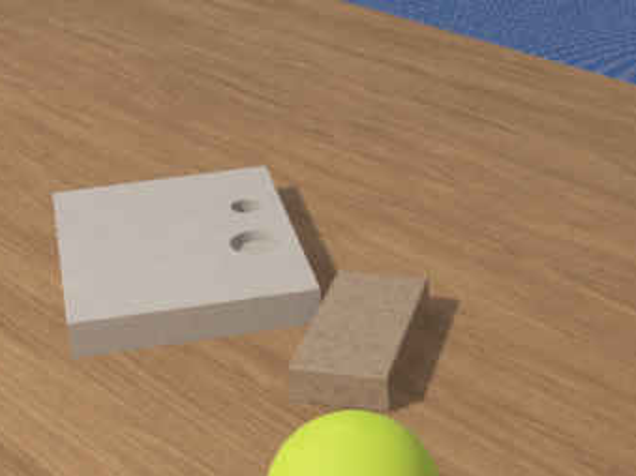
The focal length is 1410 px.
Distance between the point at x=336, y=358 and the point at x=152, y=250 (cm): 15
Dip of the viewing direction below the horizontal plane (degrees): 27
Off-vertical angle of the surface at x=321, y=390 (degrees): 0
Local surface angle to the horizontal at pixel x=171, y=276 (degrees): 0
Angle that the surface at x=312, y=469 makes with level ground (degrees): 39
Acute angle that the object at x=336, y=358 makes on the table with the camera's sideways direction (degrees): 75
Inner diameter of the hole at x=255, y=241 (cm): 3
